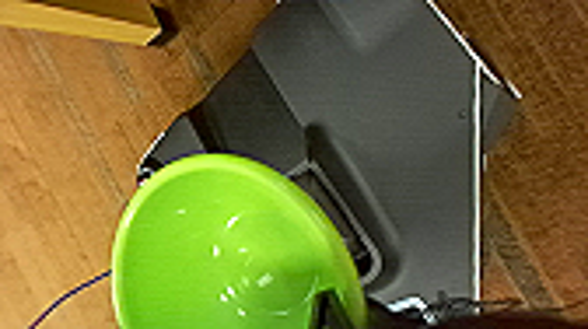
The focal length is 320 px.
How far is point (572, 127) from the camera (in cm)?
55.6
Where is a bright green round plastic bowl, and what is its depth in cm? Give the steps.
Position in the image: (229, 250)
Endpoints: (117, 241), (337, 241)
Span in the image = 337 - 117 = 220 px
True span ≈ 10.1 cm
Depth = focal length * true span / span in the image = 320 * 10.1 / 220 = 14.7 cm
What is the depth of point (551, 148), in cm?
57.5
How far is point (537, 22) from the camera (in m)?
0.54
